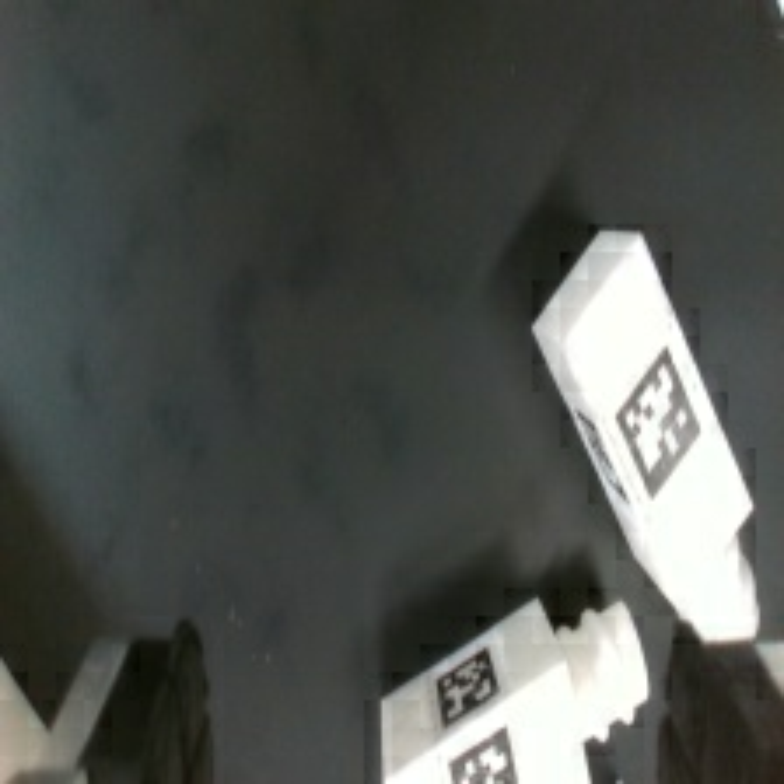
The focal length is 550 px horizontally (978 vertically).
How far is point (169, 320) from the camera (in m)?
0.191
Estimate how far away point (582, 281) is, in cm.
17.9
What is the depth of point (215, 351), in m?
0.192
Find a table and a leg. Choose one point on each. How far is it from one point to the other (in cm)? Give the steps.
Table: pixel (246, 316), depth: about 19.2 cm
Leg: pixel (519, 687), depth: about 17.9 cm
Difference in the image plane: about 11.4 cm
Depth difference = 19.2 - 17.9 = 1.3 cm
Distance = sqrt(difference in the image plane^2 + depth difference^2) = sqrt(11.4^2 + 1.3^2) = 11.5 cm
